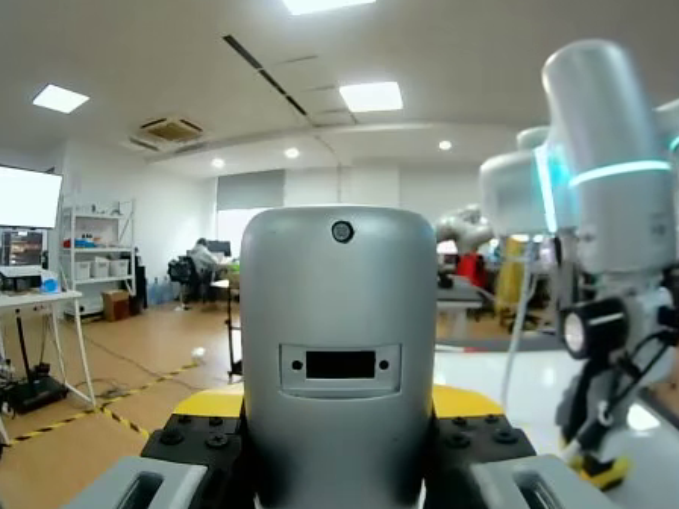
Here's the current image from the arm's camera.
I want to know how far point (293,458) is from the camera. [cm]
6.8 cm

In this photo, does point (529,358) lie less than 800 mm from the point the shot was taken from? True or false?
True

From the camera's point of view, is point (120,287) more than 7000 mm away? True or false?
False

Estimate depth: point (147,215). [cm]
456.1 cm

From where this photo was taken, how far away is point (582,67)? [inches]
6.3 in

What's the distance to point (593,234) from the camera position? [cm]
18.7 cm

